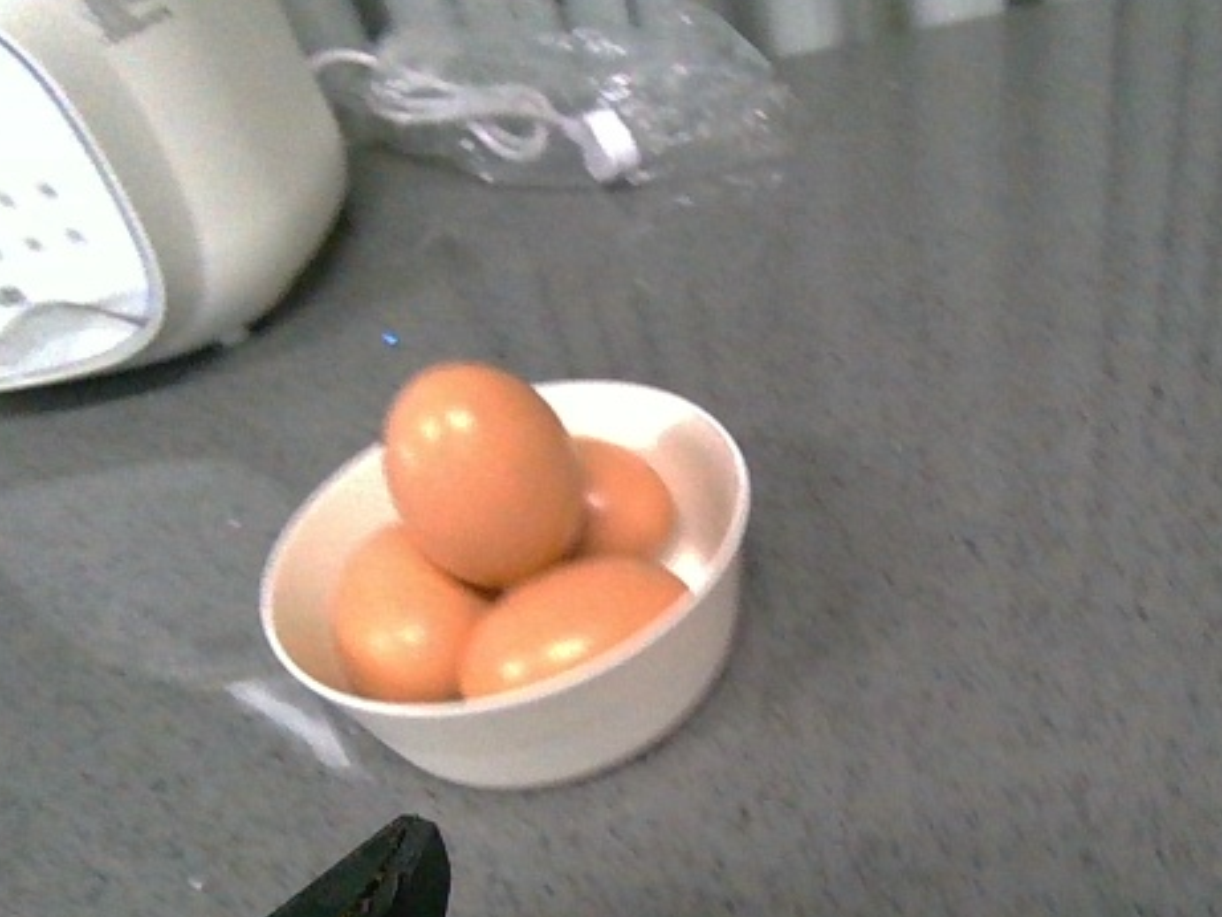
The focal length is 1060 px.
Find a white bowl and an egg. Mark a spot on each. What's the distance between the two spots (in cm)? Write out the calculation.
White bowl: pixel (589, 716), depth ≈ 23.0 cm
Egg: pixel (483, 465), depth ≈ 22.7 cm
Offset in the image plane ≈ 5.9 cm
Depth offset = 23.0 - 22.7 = 0.3 cm
Straight-line distance = √(offset in the image plane² + depth offset²) = √(5.9² + 0.3²) = 5.9 cm
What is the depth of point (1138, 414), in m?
0.329
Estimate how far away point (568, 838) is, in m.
0.246
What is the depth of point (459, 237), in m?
0.509
